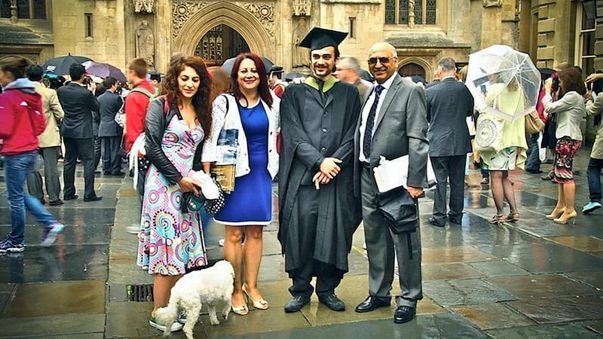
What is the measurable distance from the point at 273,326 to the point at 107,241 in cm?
342

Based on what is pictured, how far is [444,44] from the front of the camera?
75.7 feet

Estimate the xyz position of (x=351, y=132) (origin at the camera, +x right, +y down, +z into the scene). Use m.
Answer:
(0.37, -0.27, 5.20)

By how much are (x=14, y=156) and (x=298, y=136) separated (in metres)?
3.33

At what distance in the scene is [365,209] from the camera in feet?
17.0

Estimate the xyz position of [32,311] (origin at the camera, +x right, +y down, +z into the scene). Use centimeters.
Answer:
(-205, 108, 530)

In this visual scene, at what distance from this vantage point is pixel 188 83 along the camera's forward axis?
4.81 m

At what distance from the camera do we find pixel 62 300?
5.55 m

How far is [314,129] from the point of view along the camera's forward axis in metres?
5.12

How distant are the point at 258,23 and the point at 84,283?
17.0m

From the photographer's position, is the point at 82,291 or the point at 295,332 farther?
the point at 82,291

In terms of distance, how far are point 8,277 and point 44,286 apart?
19.8 inches

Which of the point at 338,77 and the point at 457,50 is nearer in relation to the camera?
the point at 338,77

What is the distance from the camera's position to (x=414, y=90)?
4.99 meters

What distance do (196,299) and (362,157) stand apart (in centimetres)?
158

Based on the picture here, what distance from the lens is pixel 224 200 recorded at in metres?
5.08

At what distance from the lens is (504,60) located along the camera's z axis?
321 inches

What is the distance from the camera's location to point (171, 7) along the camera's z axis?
2142 cm

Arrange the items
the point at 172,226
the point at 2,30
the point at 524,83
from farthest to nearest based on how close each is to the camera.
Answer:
the point at 2,30
the point at 524,83
the point at 172,226

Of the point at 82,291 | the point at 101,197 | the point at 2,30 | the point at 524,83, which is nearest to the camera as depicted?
the point at 82,291

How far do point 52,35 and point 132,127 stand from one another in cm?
1513

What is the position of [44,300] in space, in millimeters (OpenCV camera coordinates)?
(-2062, 1048, 5574)

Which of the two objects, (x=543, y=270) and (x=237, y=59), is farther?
(x=543, y=270)
